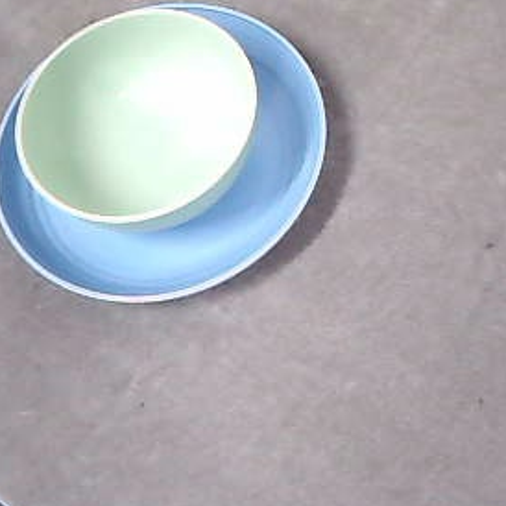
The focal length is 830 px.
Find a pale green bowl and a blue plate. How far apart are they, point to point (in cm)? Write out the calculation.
Pale green bowl: at (137, 113), depth ≈ 50.7 cm
Blue plate: at (93, 261), depth ≈ 47.7 cm
Difference across the image ≈ 9.2 cm
Depth difference = 50.7 - 47.7 = 3.0 cm
Distance = √(difference across the image² + depth difference²) = √(9.2² + 3.0²) = 9.7 cm
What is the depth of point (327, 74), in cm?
51.1
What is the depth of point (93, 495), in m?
0.43
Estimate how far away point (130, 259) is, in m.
0.47
